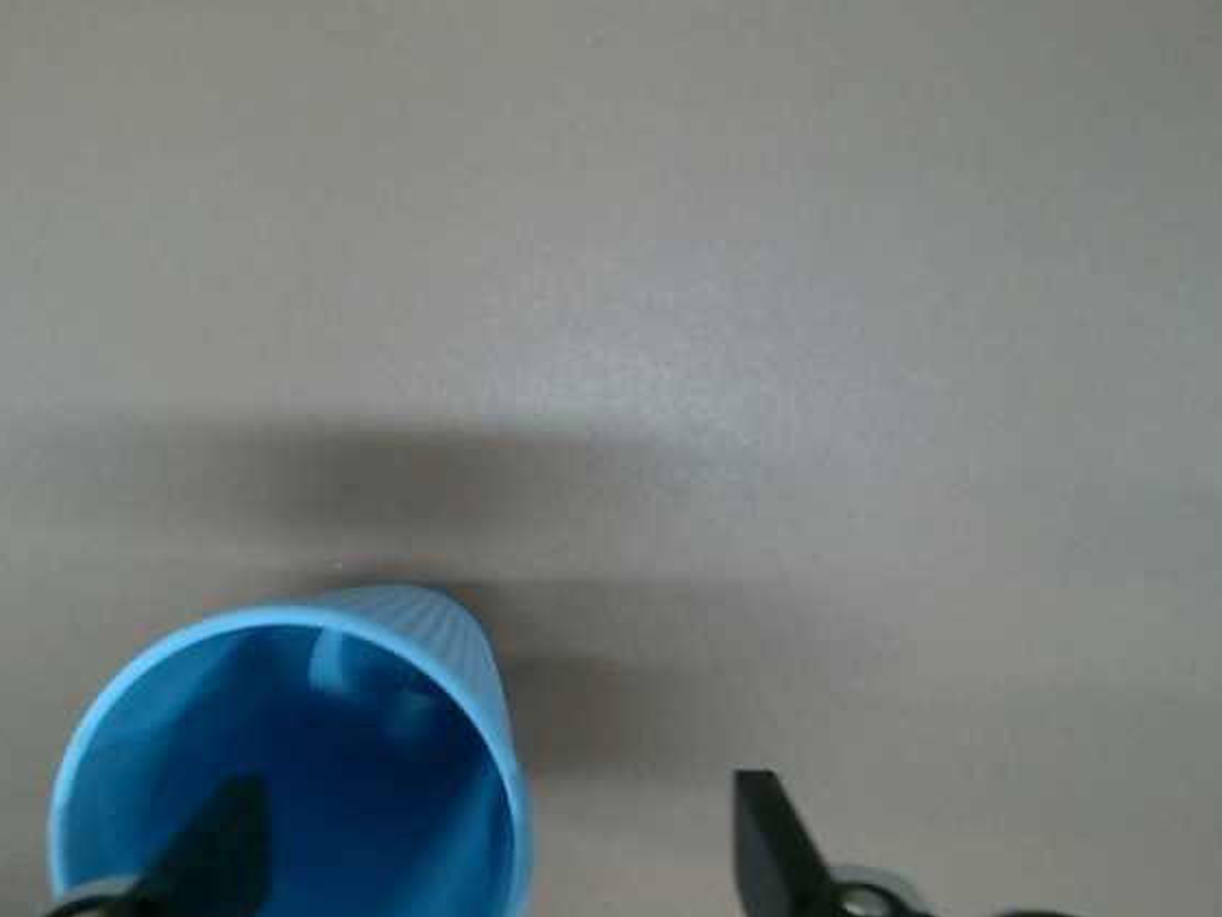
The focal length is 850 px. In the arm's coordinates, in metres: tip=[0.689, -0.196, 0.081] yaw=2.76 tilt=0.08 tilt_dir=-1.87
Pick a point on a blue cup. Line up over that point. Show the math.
Blue cup: pixel (360, 695)
Going straight down, the gripper lands at: (501, 793)
Offset right in the image: about -0.046 m
Offset up in the image: about -0.006 m (measured parallel to the ground, though from here the point appears above the landing spot)
Image right, in the arm's axes = (cos(yaw), sin(yaw)) = (cos(2.76), sin(2.76)) = (-0.928, 0.372)
Image up, in the arm's axes = (-sin(yaw), cos(yaw)) = (-0.372, -0.928)
Move = offset right * image right + offset up * image up = -0.046 * (-0.928, 0.372) + (-0.006) * (-0.372, -0.928) = (0.045, -0.012) m
New position = tip + move = (0.689, -0.196) + (0.045, -0.012) = (0.734, -0.208) m
Distance to move = sqrt(0.045^2 + (-0.012)^2) = 0.047 m
Lined up already (within 0.02 m)? 0.047 >= 0.02, so no
